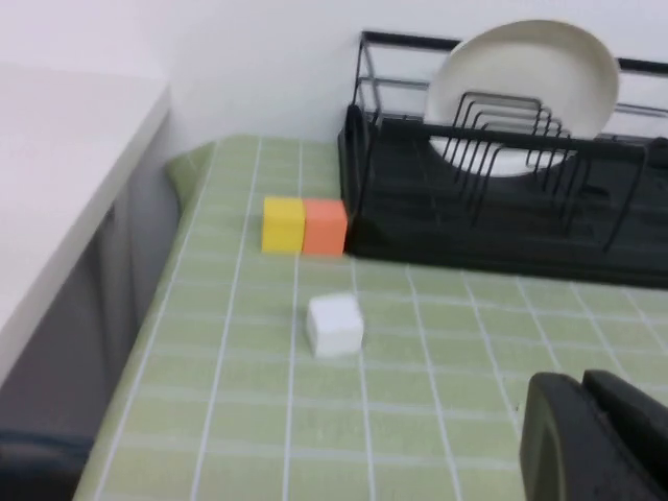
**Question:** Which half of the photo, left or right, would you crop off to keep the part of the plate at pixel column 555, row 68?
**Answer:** Left

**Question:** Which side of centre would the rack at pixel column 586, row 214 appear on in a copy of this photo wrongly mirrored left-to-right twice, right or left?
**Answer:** Right

